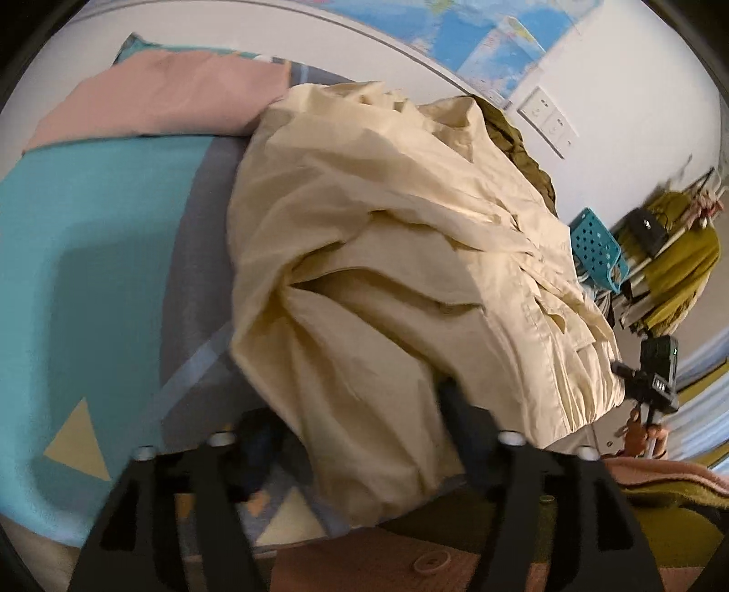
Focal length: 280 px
Query: depth from camera for the spot at pixel 598,262
Result: Depth: 0.713m.
Query: depth from camera for the spot at pixel 284,398
Result: Depth: 0.089m.
Query: depth from camera for the spot at pixel 205,424
Result: Depth: 0.097m.
Query: depth from camera for the spot at pixel 389,490
Result: Depth: 0.076m.
Query: depth from camera for the spot at pixel 326,533
Result: Depth: 0.094m.
Query: depth from camera for the spot at pixel 314,428
Result: Depth: 0.084m.
